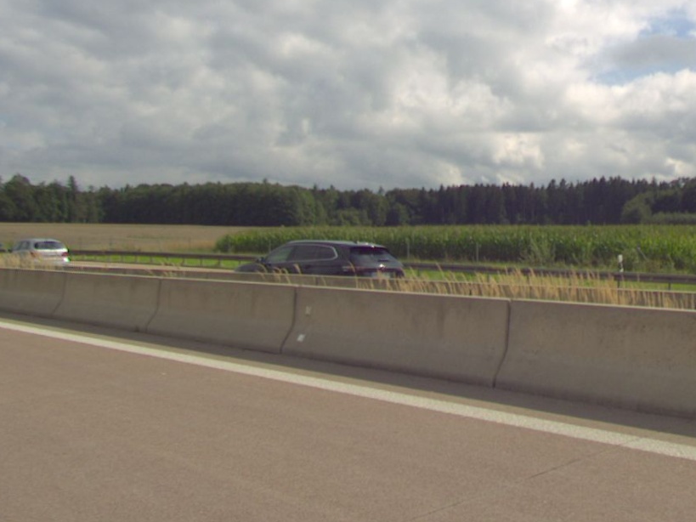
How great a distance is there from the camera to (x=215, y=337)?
1184 centimetres

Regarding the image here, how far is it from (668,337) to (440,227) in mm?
57814

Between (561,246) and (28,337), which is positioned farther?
(561,246)

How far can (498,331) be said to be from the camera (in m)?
8.08

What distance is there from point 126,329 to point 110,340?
1.17 metres

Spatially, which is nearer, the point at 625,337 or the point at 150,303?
the point at 625,337

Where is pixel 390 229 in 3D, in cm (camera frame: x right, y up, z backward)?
(357, 240, -6828)

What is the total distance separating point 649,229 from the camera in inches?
1969

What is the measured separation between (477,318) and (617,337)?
1.65 metres

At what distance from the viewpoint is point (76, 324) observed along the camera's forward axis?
15250 mm

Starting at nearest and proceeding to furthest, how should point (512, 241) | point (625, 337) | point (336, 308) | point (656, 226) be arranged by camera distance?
1. point (625, 337)
2. point (336, 308)
3. point (656, 226)
4. point (512, 241)

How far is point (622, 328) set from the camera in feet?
23.0

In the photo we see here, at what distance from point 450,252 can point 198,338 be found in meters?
46.3

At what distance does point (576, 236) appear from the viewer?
4978cm

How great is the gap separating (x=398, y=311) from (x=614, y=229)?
46476 millimetres

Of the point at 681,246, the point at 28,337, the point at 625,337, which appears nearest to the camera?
the point at 625,337

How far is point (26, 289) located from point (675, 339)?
13.9 metres

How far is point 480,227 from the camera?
63.5m

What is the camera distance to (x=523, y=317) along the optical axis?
784 centimetres

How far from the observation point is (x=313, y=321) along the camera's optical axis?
10410 millimetres

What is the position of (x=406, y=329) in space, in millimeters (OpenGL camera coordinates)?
(654, -708, -9116)

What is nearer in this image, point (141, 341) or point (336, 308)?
point (336, 308)

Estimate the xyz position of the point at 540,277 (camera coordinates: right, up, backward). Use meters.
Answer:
(1.98, -0.17, -8.49)
